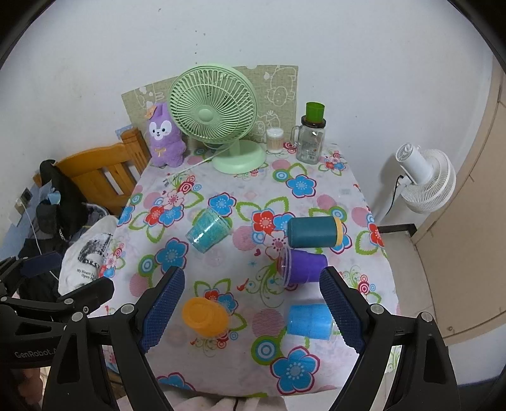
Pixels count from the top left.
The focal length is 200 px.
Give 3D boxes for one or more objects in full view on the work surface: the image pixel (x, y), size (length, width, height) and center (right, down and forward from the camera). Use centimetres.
orange plastic cup: [208, 318]; [6.2, 5.9, 8.1]; [-7.1, 18.7, 27.8] cm
purple plastic cup: [299, 266]; [8.4, 5.8, 7.5]; [9.1, 11.7, 32.8] cm
blue plastic cup: [210, 228]; [7.6, 5.7, 6.9]; [-9.0, 6.4, 39.4] cm

